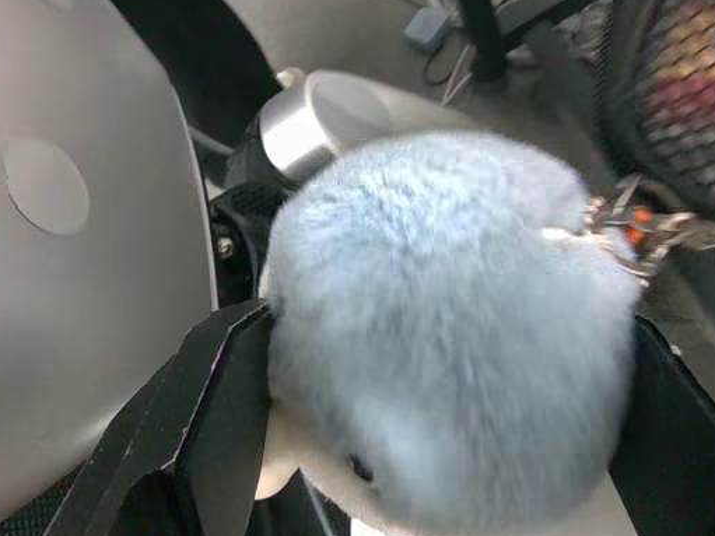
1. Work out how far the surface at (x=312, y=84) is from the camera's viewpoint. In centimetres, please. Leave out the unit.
32.7
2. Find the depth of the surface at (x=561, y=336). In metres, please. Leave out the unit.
0.080
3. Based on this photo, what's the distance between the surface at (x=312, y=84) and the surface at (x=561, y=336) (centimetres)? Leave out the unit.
28.0
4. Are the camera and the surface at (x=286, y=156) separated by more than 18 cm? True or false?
True
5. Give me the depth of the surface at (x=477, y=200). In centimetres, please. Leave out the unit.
8.1
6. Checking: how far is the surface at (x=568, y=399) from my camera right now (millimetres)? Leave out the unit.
80
